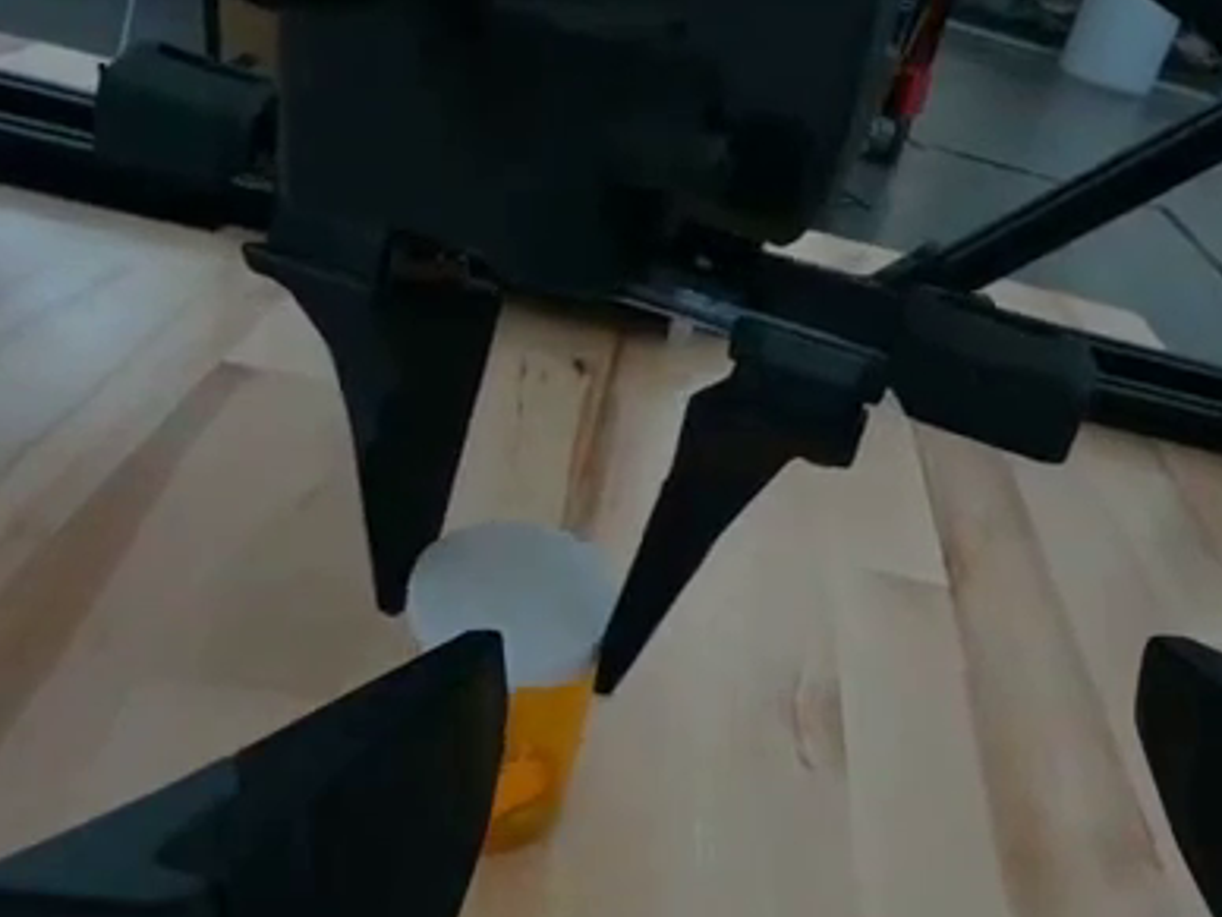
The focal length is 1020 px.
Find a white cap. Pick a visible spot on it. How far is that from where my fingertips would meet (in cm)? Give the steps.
Where the fingertips would meet: pixel (844, 691), depth: about 11.0 cm
White cap: pixel (508, 578), depth: about 21.8 cm
Ahead = object depth - fingertip depth = 21.8 - 11.0 = 10.8 cm
Right of the fingertips: about -6.2 cm
Down from the fingertips: about -0.5 cm
Distance = sqrt(ahead^2 + right^2 + down^2) = sqrt(10.8^2 + (-6.2)^2 + (-0.5)^2) = 12.5 cm
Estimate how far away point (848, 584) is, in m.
0.36
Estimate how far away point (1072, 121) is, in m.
4.32
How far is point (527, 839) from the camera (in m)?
0.24
